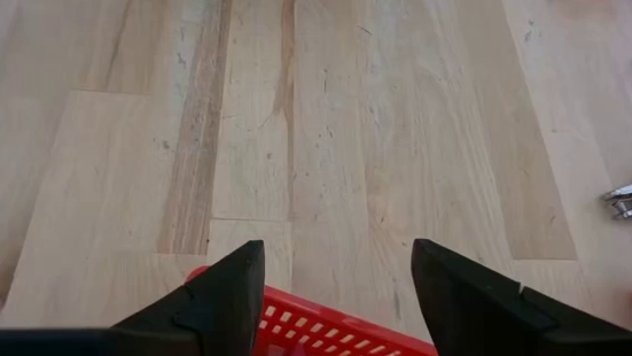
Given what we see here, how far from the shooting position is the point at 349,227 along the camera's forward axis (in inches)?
8.71

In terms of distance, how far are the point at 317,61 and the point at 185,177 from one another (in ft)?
0.415

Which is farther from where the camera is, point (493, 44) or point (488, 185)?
point (493, 44)

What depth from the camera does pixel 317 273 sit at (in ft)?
0.675

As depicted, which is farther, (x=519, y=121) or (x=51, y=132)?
(x=519, y=121)

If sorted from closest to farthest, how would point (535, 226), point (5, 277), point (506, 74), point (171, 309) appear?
point (171, 309), point (5, 277), point (535, 226), point (506, 74)

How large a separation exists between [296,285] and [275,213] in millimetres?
43

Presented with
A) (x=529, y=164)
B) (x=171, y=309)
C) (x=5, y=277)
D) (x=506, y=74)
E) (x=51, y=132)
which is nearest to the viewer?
(x=171, y=309)

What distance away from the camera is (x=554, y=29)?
33.7 centimetres

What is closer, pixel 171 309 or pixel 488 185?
pixel 171 309

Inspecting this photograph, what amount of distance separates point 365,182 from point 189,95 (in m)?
0.125

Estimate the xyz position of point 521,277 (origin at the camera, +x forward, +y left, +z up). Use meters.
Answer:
(0.229, -0.125, -0.061)

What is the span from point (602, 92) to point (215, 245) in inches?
12.93

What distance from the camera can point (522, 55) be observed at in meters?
0.314

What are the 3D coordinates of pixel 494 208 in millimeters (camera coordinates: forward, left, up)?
(246, -116, -20)

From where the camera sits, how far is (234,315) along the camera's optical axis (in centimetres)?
7.3

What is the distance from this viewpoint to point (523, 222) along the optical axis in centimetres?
24.6

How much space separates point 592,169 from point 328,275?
0.703ft

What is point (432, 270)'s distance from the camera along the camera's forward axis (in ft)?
0.302

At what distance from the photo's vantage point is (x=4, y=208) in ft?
0.617

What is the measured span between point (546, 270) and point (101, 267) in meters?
0.259

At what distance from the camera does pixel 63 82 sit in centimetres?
22.6

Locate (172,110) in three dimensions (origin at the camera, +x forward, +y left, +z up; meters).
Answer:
(0.232, 0.090, 0.042)
